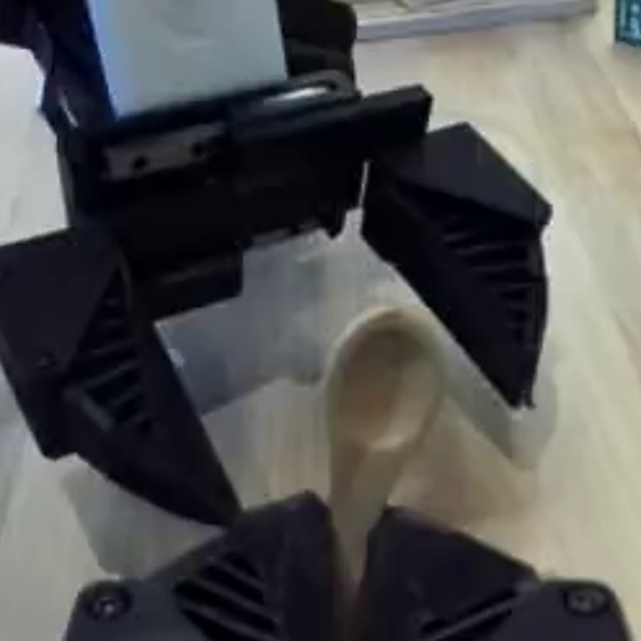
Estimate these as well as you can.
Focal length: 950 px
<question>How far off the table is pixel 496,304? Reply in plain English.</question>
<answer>Its height is 2.0 inches.</answer>
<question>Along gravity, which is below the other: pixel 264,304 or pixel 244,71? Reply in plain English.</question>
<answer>It's pixel 264,304.</answer>
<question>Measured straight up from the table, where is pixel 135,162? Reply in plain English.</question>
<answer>It's 3.8 inches up.</answer>
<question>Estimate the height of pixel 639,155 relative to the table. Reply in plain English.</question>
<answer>It's 0.0 inches up.</answer>
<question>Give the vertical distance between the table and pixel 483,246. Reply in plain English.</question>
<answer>It's 2.3 inches up.</answer>
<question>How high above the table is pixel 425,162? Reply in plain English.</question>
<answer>Its height is 3.0 inches.</answer>
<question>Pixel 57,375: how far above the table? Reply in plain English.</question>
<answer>It's 3.2 inches up.</answer>
